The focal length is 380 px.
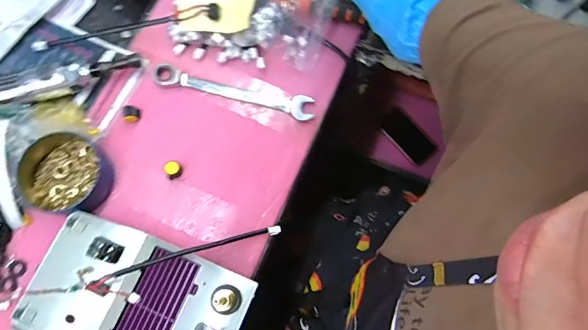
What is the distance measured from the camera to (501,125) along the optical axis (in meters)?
0.25

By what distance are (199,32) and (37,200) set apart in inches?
11.46

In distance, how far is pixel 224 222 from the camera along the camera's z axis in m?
0.46

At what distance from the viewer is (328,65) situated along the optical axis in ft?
1.71

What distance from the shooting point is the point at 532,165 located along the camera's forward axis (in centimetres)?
23.5

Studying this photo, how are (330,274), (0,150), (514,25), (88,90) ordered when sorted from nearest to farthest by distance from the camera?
(514,25)
(0,150)
(88,90)
(330,274)

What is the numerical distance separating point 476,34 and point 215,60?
1.126 ft

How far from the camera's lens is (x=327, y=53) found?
1.714 feet

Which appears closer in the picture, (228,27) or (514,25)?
(514,25)

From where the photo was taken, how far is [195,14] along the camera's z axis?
50.3 centimetres

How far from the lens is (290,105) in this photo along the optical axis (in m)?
0.50

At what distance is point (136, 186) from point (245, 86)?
7.60 inches

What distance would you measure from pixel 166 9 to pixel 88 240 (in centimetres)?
31.9

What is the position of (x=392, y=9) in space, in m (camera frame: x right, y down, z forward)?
(0.087, -0.137, 0.335)

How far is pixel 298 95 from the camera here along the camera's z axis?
0.51 meters

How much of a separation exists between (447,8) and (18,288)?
0.54 metres

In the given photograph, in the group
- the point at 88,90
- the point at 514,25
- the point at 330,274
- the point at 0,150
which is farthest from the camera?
the point at 330,274

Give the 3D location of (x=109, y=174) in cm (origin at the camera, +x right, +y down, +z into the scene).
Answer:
(-22.9, 1.1, 47.1)

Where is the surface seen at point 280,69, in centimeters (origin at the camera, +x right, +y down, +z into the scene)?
(-1.9, -12.9, 51.2)

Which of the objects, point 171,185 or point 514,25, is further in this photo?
point 171,185

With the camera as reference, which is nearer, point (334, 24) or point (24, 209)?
point (24, 209)

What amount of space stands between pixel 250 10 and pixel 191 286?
0.35 metres

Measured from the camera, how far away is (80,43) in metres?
0.53
